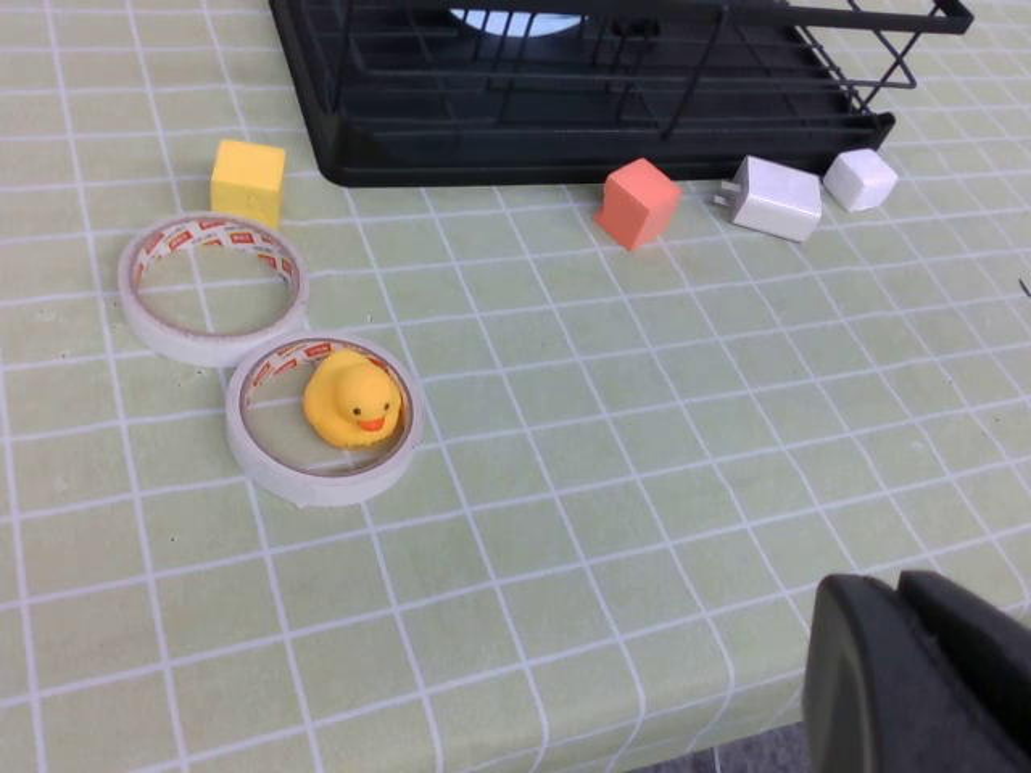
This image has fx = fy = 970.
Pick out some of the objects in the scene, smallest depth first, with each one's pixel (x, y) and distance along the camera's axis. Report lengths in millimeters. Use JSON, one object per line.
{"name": "yellow rubber duck", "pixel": [348, 400], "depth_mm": 451}
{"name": "white tape roll", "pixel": [285, 351], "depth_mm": 486}
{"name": "white tape roll", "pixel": [160, 239], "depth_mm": 513}
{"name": "yellow cube", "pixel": [247, 177], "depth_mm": 520}
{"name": "orange cube", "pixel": [640, 202], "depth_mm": 593}
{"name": "black dish rack", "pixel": [392, 92], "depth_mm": 596}
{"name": "white power adapter", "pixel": [762, 195], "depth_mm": 641}
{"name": "white cube", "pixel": [859, 179], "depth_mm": 686}

